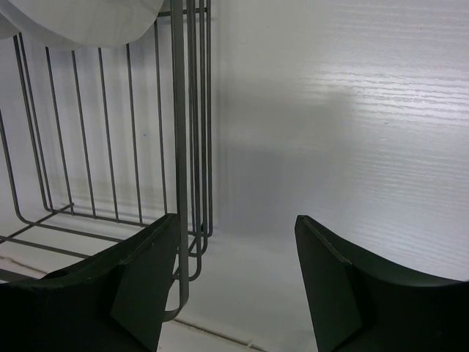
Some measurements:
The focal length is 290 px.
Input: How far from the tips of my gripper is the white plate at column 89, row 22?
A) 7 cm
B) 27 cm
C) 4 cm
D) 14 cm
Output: D)
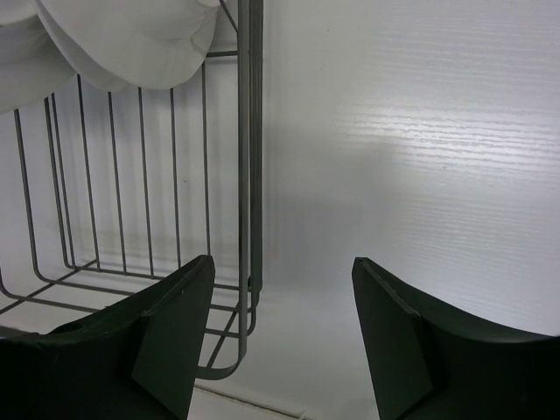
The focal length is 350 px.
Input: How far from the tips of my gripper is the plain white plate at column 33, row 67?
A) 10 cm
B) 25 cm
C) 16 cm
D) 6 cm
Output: C)
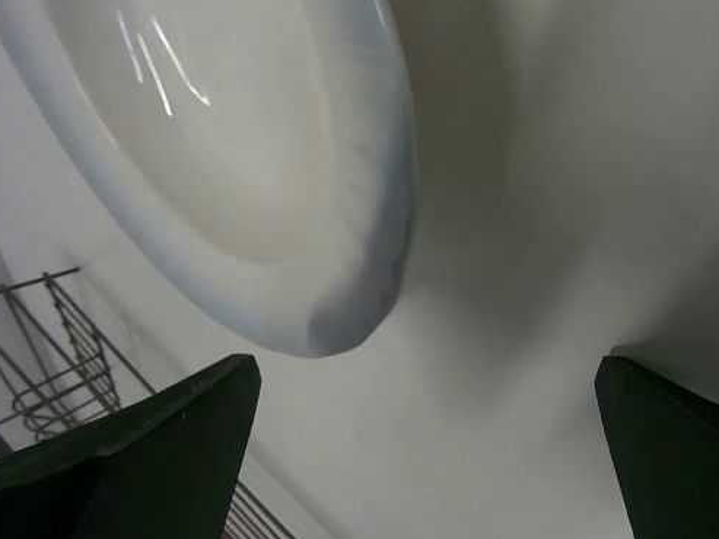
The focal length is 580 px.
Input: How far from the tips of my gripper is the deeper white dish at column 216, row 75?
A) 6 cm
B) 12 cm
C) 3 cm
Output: B)
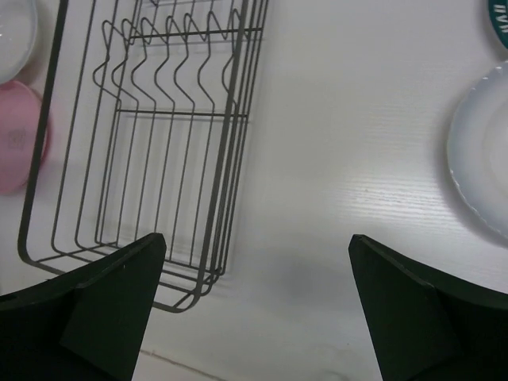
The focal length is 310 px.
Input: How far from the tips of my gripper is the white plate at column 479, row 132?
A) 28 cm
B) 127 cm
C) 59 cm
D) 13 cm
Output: A)
